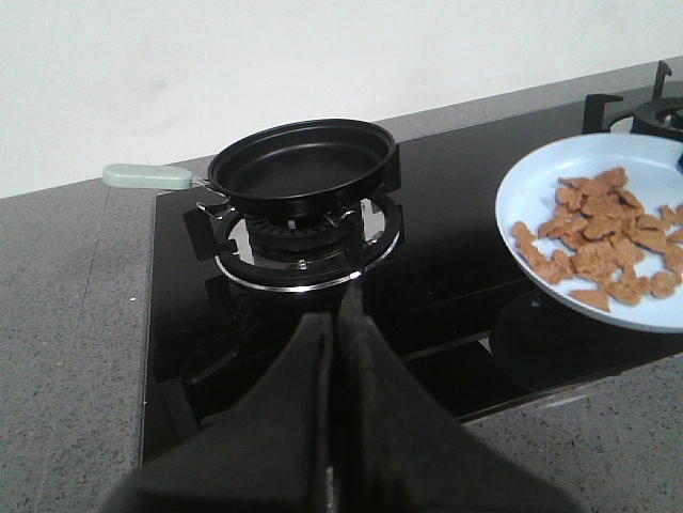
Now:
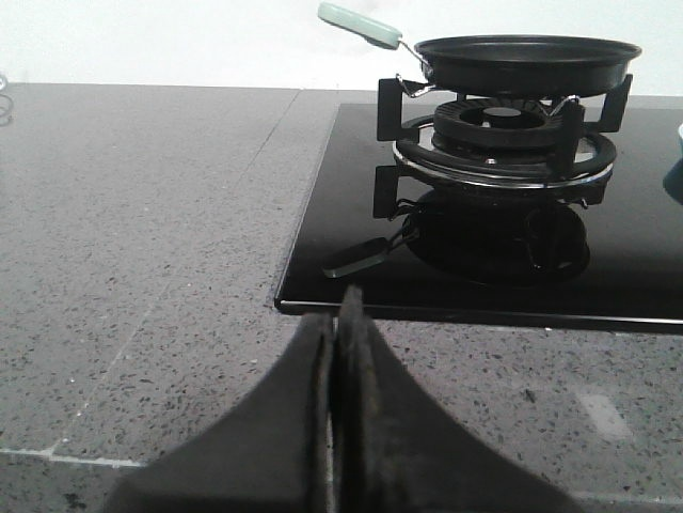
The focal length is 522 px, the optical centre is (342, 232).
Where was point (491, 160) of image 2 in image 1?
[301, 262]
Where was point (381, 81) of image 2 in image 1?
[186, 213]
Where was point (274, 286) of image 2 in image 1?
hidden
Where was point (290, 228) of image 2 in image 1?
[136, 403]
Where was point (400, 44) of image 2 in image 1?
[193, 185]
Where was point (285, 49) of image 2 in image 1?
[82, 144]
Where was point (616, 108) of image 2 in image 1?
[394, 174]
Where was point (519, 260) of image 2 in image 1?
hidden
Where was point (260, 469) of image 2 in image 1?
on the gripper
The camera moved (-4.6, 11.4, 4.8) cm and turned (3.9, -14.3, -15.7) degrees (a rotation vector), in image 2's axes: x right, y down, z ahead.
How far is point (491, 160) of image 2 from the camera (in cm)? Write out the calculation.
Same point in image 1: (301, 262)
Lens distortion: small
With the camera's turn undone = (301, 262) rotated by (-3.9, 14.3, 15.7) degrees = (419, 304)
Disparity in y = 304 - 160 = 144 px
Pixels from centre = 304 - 232 = 72 px
Depth = (focal length · move down - pixels from centre · move ahead) / disparity = (522 · 11.4 - 72 · 4.8) / 144 = (5950.8 - 345.6) / 144 = 5605.2 / 144 = 38.9 cm
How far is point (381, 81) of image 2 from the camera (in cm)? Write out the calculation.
Same point in image 1: (186, 213)
Lens distortion: small
With the camera's turn undone = (186, 213) rotated by (-3.9, 14.3, 15.7) degrees = (325, 226)
Disparity in y = 226 - 81 = 145 px
Pixels from centre = 226 - 232 = -6 px
Depth = (focal length · move down - pixels from centre · move ahead) / disparity = (522 · 11.4 - (-6) · 4.8) / 145 = (5950.8 - (-28.8)) / 145 = 5979.6 / 145 = 41.2 cm
